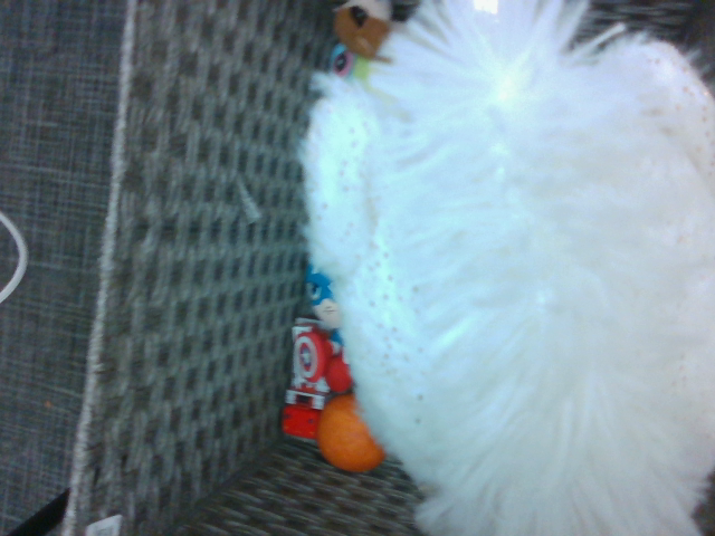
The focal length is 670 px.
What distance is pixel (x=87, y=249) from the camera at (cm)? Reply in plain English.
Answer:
The range from the camera to pixel (x=87, y=249) is 39.1 cm.
